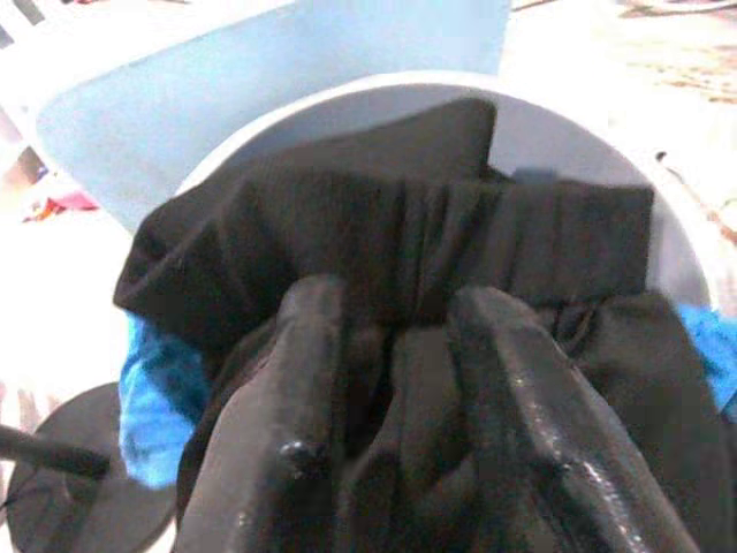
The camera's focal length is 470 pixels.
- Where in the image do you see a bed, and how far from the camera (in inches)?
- This photo doesn't show any bed.
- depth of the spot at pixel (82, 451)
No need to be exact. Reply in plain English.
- The spot at pixel (82, 451) has a depth from the camera of 29 inches.
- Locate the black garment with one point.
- (380, 230)
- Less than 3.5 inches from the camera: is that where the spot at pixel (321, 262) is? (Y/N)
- N
